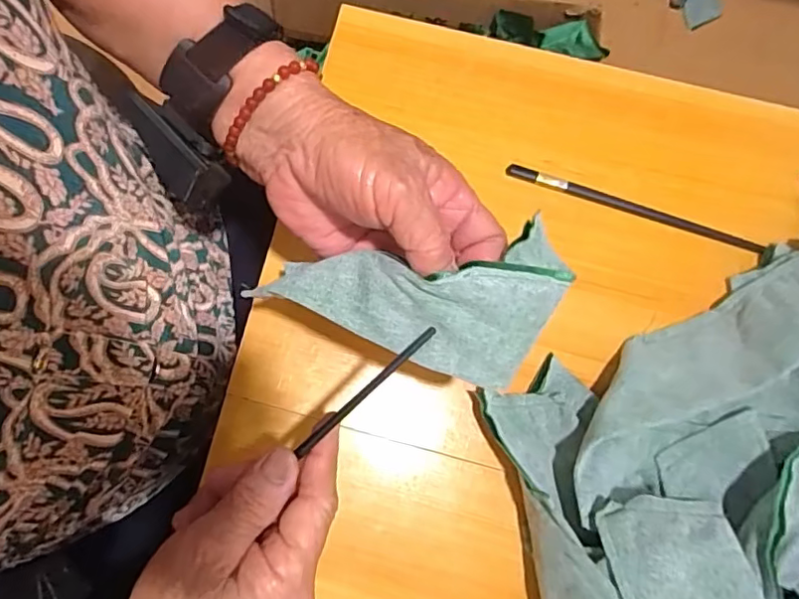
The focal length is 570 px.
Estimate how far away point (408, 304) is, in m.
0.27
